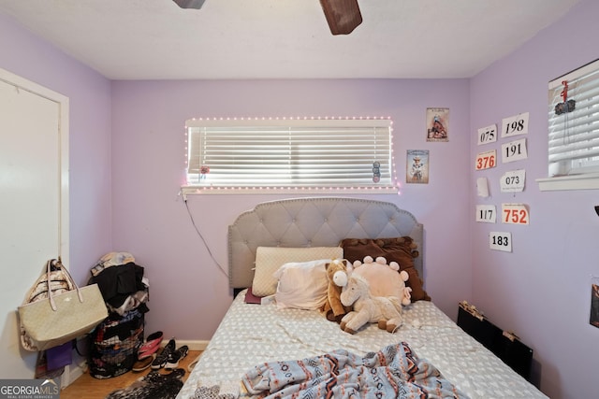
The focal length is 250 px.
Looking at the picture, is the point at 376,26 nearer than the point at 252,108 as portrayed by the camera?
Yes

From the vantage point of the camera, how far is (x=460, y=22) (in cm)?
151

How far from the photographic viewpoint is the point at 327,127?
2.27 m

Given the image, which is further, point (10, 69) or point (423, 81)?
point (423, 81)

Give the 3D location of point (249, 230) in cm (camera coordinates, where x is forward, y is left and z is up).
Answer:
(221, 44, -27)

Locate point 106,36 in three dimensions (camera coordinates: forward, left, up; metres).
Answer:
(1.66, 1.28, 1.08)

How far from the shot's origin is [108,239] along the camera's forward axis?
7.40ft

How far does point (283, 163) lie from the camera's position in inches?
90.7

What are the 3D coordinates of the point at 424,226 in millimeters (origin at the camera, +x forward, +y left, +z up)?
(2254, -1121, -243)

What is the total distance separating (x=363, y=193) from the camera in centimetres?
226

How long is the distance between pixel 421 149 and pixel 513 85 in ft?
2.39

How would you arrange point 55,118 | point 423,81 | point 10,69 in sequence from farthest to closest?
point 423,81
point 55,118
point 10,69

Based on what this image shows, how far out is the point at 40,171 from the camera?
1683 mm

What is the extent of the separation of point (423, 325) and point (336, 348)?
63 centimetres

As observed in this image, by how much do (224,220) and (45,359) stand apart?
147 cm

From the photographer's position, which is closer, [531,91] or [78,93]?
[531,91]

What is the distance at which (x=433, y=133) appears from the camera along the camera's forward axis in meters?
2.24

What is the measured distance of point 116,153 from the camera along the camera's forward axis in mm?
2283

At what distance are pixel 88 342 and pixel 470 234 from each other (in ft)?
11.0

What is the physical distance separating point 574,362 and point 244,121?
8.95ft

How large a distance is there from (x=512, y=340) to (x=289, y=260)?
1.62 metres

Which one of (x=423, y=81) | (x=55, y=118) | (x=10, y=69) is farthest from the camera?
(x=423, y=81)

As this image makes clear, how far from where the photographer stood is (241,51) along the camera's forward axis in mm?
1823
